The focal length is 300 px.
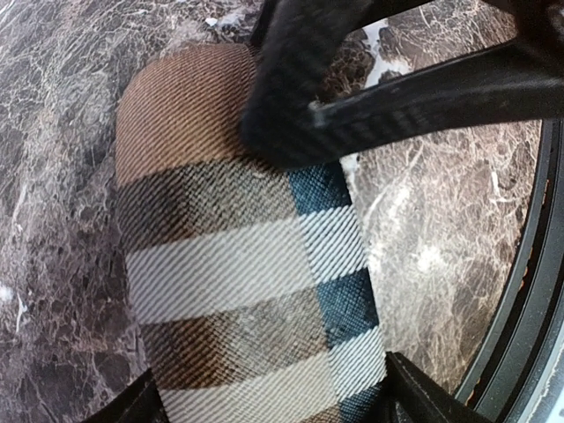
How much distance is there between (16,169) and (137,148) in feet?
0.295

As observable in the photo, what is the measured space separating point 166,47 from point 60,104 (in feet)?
0.183

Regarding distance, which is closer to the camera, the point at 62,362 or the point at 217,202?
the point at 217,202

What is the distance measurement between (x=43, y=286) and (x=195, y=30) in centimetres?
12.8

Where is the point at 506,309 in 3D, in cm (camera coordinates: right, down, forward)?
(10.6, 4.4, 10.5)

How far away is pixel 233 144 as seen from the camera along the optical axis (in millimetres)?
68

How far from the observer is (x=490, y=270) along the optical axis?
10.7 cm

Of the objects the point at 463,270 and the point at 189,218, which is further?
the point at 463,270

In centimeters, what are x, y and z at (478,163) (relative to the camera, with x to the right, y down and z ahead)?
(9.2, -2.2, 11.4)

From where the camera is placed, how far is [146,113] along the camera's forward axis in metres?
0.071

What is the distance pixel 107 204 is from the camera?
0.103 metres

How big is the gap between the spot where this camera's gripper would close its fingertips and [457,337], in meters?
0.074

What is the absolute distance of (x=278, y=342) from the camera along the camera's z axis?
2.45 inches

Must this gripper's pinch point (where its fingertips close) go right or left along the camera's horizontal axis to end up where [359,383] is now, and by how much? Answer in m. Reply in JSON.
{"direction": "right", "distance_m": 0.019}

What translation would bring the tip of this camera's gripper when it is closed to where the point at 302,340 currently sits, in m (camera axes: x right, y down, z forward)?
(0.004, -0.025, -0.029)

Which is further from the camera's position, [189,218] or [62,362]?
[62,362]

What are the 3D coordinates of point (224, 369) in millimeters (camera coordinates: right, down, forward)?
(-11, 34, 59)

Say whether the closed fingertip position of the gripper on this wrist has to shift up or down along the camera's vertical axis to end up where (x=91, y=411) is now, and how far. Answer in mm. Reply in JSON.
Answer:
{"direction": "down", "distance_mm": 28}

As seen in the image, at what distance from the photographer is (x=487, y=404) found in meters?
0.098

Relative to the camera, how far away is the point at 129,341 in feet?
0.315

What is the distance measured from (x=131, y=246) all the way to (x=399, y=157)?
100mm

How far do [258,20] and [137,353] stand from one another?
0.427 feet

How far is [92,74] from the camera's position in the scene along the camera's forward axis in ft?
0.362

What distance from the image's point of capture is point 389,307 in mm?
103

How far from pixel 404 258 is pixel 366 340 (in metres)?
0.047
